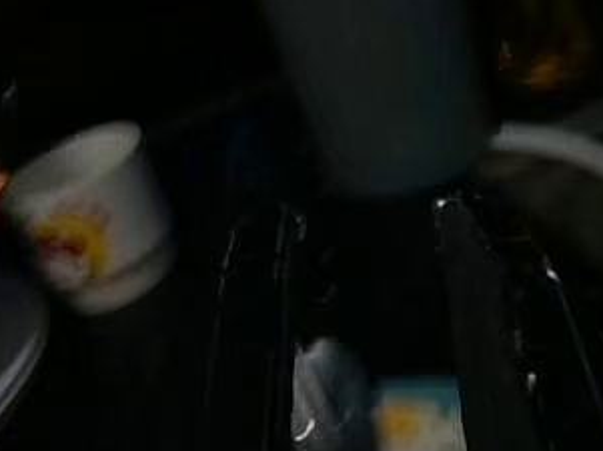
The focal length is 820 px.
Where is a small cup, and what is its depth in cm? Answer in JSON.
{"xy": [87, 203], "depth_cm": 44.5}
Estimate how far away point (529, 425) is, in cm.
7.0
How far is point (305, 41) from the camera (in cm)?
44.6
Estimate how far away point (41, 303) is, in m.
0.47
